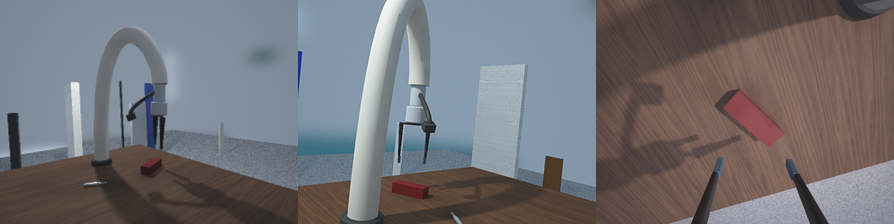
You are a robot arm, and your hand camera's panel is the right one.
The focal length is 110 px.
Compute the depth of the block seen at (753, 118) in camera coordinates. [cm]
17.7 centimetres
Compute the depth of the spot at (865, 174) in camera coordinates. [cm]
125.3 centimetres
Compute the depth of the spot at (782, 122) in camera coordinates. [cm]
21.1 centimetres
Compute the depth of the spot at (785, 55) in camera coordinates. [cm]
17.6 centimetres
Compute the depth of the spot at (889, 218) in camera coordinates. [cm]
147.8 centimetres
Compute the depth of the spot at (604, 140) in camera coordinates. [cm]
22.5 centimetres
